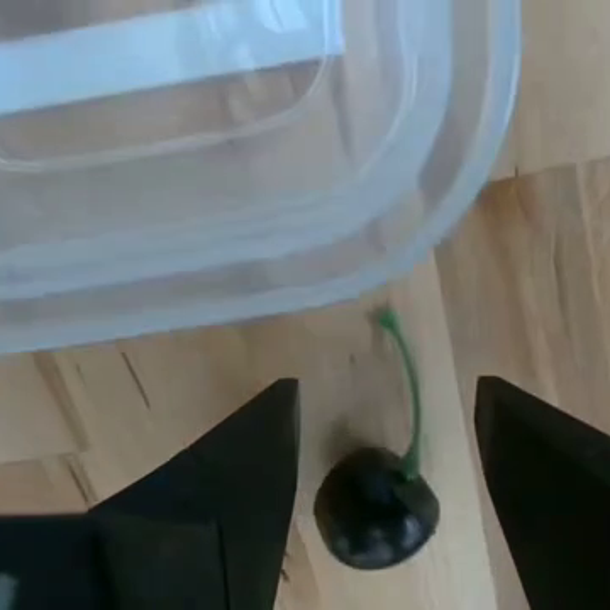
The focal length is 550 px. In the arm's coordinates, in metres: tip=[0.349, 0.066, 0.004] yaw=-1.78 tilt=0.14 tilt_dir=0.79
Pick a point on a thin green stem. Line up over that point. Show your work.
Thin green stem: at (387, 316)
Going straight down, the gripper lands at: (397, 374)
Gap right in the image ≈ -0.003 m
Gap up in the image ≈ 0.014 m
Image right, in the arm's axes = (cos(yaw), sin(yaw)) = (cos(-1.78), sin(-1.78)) = (-0.208, -0.978)
Image up, in the arm's axes = (-sin(yaw), cos(yaw)) = (0.978, -0.208)
Move = gap right × image right + gap up × image up = -0.003 × (-0.208, -0.978) + 0.014 × (0.978, -0.208) = (0.014, 0.000) m
Goal = tip + move = (0.349, 0.066) + (0.014, 0.000) = (0.363, 0.066) m
Distance to move = √(0.014² + 0.000²) = 0.014 m
Lined up before the move (within 0.02 m)? 0.014 < 0.02, so yes
